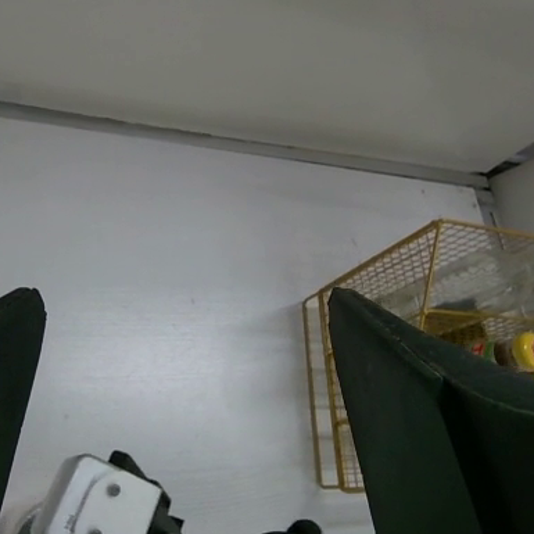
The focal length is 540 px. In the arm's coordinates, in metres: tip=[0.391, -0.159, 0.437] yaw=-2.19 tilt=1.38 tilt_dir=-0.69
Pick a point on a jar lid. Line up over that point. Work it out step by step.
Jar lid: at (530, 350)
Going straight down, the gripper lands at: (33, 455)
Offset right in the picture ~ 0.384 m
Offset up in the picture ~ 0.076 m
Picture right, in the arm's axes = (cos(yaw), sin(yaw)) = (cos(-2.19), sin(-2.19)) = (-0.580, -0.814)
Picture up, in the arm's axes = (-sin(yaw), cos(yaw)) = (0.814, -0.580)
Move = offset right * picture right + offset up * picture up = 0.384 * (-0.580, -0.814) + 0.076 * (0.814, -0.580) = (-0.161, -0.357) m
New position = tip + move = (0.391, -0.159) + (-0.161, -0.357) = (0.230, -0.516) m
Length of the move = sqrt((-0.161)**2 + (-0.357)**2) = 0.392 m
Lined up before the move (within 0.02 m)? 0.392 >= 0.02, so no
